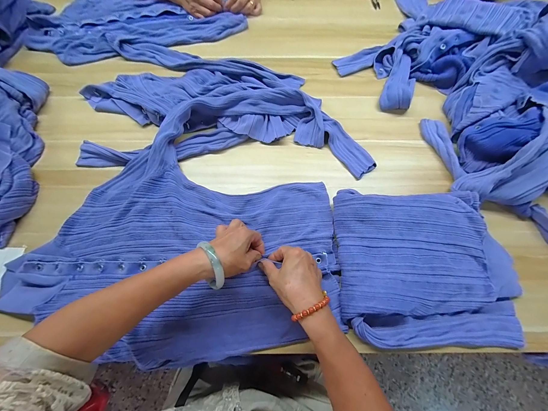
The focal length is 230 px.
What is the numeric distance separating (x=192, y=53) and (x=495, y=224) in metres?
0.83

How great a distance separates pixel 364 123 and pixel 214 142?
35.0 centimetres

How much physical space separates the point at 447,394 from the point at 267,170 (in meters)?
1.16

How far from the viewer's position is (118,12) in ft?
2.25

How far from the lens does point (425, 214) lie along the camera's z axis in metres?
0.42

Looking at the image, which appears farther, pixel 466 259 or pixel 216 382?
pixel 216 382

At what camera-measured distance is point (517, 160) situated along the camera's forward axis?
421 millimetres

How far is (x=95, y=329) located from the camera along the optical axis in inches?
9.88

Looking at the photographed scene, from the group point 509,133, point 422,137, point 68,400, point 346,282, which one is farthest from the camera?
point 422,137

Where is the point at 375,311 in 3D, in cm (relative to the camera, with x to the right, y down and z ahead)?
(15.7, 16.5, 36.0)

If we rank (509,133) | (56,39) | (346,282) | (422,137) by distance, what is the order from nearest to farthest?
1. (346,282)
2. (509,133)
3. (422,137)
4. (56,39)

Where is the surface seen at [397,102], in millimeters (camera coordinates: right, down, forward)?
(286, -238, 535)

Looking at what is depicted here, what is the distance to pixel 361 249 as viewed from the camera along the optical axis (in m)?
0.40

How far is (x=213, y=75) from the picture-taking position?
575 millimetres

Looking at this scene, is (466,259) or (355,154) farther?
(355,154)

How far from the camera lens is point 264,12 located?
0.69 metres

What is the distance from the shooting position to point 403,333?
0.37 meters

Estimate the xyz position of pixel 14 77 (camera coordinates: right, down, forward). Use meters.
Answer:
(-0.591, -0.292, 0.525)

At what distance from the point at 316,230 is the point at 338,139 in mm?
215

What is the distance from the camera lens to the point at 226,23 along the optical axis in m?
0.65

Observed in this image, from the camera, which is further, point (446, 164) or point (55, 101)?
point (55, 101)

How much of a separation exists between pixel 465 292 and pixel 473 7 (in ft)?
2.15

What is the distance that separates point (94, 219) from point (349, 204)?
482 millimetres
